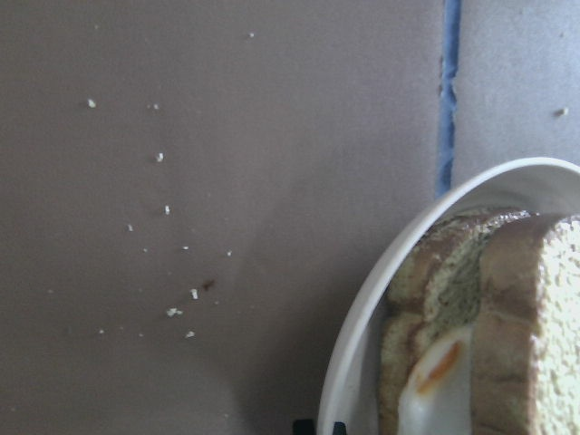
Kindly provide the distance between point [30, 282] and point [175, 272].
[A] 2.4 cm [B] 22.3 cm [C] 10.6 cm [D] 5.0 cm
D
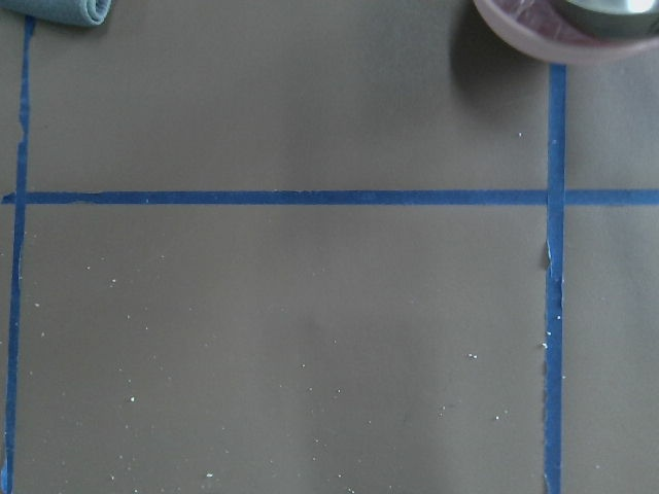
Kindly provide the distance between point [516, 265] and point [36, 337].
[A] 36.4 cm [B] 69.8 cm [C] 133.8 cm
A
